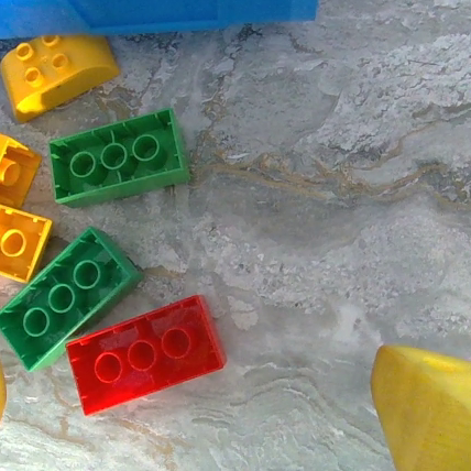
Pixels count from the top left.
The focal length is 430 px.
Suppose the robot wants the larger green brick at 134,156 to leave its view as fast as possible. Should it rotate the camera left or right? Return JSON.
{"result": "right"}
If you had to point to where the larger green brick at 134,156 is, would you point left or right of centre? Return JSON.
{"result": "left"}
